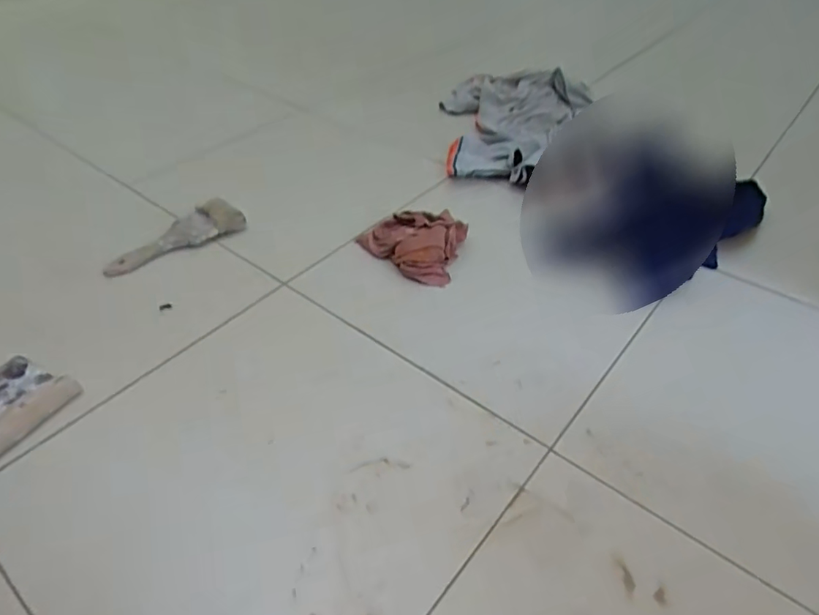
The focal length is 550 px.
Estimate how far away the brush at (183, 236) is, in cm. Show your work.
Edge pixels: (103, 269), (245, 217)
Actual span across the line of sight ≈ 21.7 cm
Span in the image = √((245 - 103)² + (269 - 217)²) = 151 px
Depth = focal length · actual span / span in the image = 550 · 21.7 / 151 = 79.0 cm
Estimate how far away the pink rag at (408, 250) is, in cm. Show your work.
Edge pixels: (356, 238), (466, 238)
Actual span across the line of sight ≈ 15.2 cm
Span in the image = 466 - 356 = 110 px
Depth = focal length · actual span / span in the image = 550 · 15.2 / 110 = 76.0 cm
